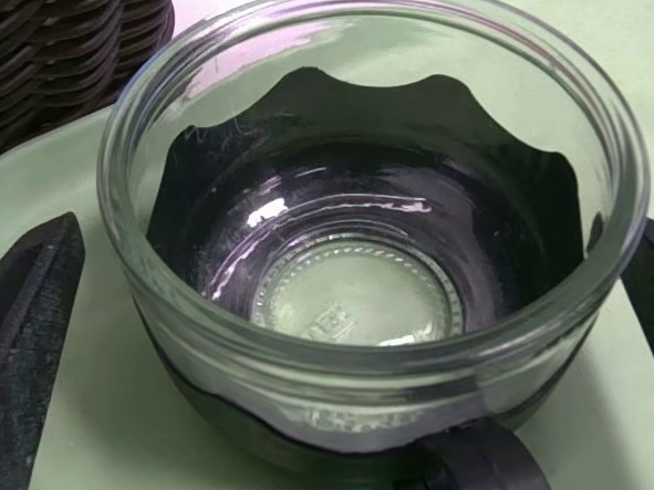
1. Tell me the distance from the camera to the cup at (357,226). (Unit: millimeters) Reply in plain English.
Estimated at 149 millimeters.
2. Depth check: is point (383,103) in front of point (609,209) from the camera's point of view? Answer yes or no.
no
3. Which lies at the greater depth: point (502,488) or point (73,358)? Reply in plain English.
Point (73,358) lies farther out.
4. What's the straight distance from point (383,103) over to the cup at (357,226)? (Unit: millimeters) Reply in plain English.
Close to 26 millimeters.
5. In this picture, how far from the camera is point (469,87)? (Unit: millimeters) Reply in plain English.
About 129 millimeters.
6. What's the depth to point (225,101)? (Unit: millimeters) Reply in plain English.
Somewhere near 128 millimeters.
